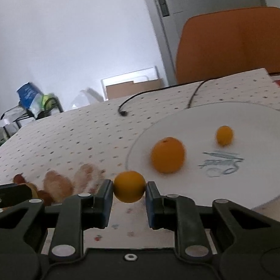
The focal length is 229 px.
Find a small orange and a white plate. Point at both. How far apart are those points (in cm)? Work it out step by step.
Small orange: at (129, 186), depth ≈ 12.4 cm
White plate: at (276, 125), depth ≈ 23.5 cm
Gap across the image ≈ 18.0 cm
Depth gap = 23.5 - 12.4 = 11.1 cm
Distance = sqrt(gap across the image^2 + depth gap^2) = sqrt(18.0^2 + 11.1^2) = 21.1 cm
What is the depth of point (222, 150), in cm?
26.4
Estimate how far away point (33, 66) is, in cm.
182.3
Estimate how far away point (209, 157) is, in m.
0.261
